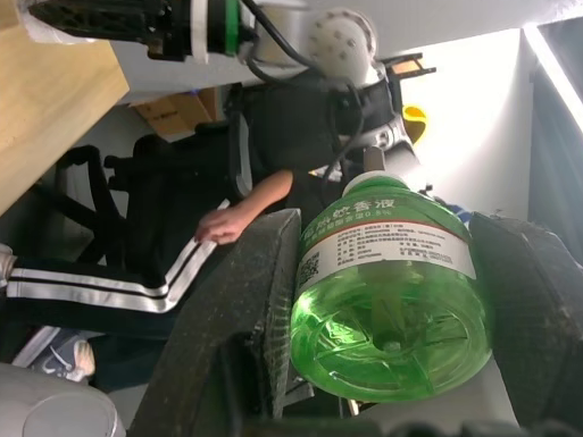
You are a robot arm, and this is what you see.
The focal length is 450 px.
**Teleop here, how wide is the green liquid bottle at (x=388, y=310) so I can set the jaws, in cm? Answer in a sentence.**
That'd be about 3.5cm.

**How long is it, the green liquid bottle at (x=388, y=310), in cm? Answer in a sentence.**
I'd say 5.5cm.

**Work out how far the green liquid bottle at (x=388, y=310) is from the camera's viewpoint. In cm, please. Tell me briefly.**
Roughly 8.4cm.

